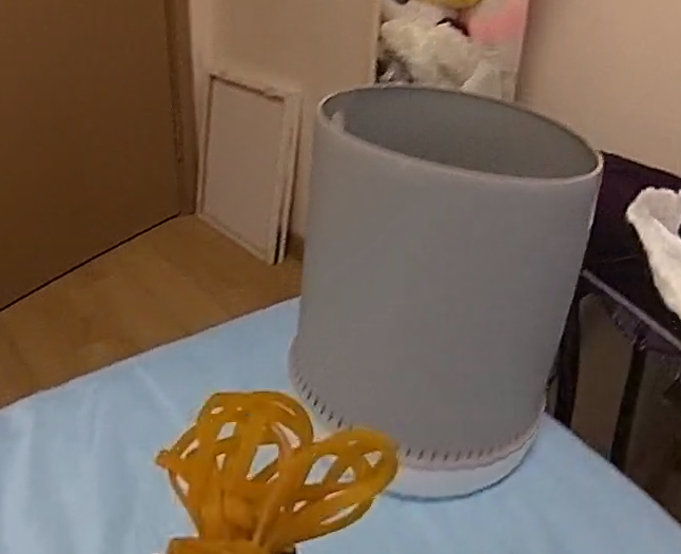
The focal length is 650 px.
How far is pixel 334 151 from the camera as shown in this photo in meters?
0.436

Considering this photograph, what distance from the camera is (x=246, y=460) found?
0.113 metres

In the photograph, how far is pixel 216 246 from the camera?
6.170ft

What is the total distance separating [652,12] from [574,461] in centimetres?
69.8

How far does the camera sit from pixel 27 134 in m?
1.434

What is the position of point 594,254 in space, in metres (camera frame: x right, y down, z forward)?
(0.317, -0.039, 0.771)

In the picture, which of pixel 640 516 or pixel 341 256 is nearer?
pixel 341 256

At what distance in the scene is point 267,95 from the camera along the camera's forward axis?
65.47 inches

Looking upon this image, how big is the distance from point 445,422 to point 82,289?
138.6 cm

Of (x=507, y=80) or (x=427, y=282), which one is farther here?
(x=507, y=80)

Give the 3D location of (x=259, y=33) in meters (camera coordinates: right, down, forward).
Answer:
(-0.187, -0.654, 1.635)

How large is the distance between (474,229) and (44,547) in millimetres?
400

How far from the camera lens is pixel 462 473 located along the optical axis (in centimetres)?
50.7

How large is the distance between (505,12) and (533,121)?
1.465 feet

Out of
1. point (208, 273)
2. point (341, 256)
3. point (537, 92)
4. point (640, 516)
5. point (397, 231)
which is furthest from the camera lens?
point (208, 273)

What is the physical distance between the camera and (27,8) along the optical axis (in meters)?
1.312

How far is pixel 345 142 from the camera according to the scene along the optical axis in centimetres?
42.4

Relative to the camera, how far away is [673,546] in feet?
1.656

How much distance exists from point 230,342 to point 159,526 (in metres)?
0.256

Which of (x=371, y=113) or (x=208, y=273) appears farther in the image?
(x=208, y=273)

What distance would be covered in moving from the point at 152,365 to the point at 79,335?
92.9 cm

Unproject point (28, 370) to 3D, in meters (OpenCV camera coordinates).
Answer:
(-0.705, 0.197, 1.342)

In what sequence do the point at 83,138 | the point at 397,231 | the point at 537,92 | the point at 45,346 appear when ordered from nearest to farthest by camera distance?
1. the point at 397,231
2. the point at 537,92
3. the point at 45,346
4. the point at 83,138
